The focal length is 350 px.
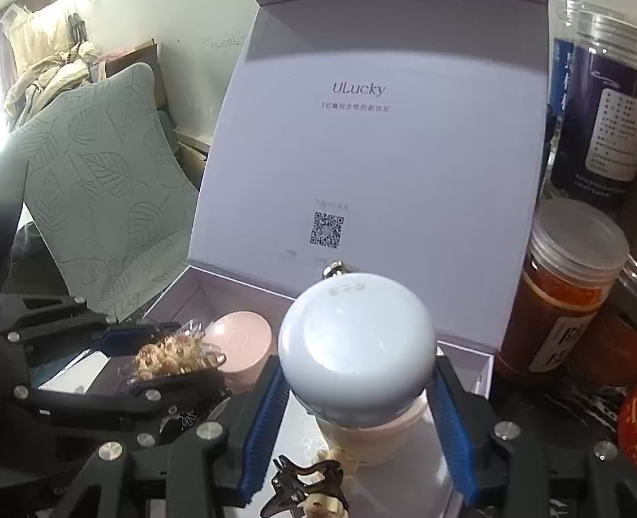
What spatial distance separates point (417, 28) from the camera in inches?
7.09

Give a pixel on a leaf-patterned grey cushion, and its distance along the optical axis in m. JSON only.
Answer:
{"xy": [104, 180], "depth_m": 0.704}

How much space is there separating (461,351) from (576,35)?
202mm

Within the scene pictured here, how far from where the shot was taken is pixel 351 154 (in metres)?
0.198

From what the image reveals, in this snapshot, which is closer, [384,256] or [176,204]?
[384,256]

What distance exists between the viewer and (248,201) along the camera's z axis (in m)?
0.231

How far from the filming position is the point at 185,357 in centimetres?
15.7

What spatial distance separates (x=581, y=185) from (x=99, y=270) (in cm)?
86.6

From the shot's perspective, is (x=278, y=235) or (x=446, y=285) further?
(x=278, y=235)

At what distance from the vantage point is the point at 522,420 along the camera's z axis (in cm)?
18.4

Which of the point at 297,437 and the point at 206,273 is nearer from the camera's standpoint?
the point at 297,437

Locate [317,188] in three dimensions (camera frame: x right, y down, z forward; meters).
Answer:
(-0.001, -0.042, 0.207)

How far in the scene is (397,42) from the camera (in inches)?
7.32

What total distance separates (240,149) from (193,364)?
0.149m

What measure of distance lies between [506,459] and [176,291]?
0.242 meters

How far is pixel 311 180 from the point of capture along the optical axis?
209mm

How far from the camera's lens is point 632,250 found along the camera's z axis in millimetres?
139

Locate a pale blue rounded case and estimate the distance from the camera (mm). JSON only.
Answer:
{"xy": [356, 339], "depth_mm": 97}

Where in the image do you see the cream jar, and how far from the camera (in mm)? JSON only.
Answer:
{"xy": [375, 437], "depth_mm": 141}

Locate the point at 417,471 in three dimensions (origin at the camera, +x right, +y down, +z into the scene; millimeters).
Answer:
(56, 127, 173)
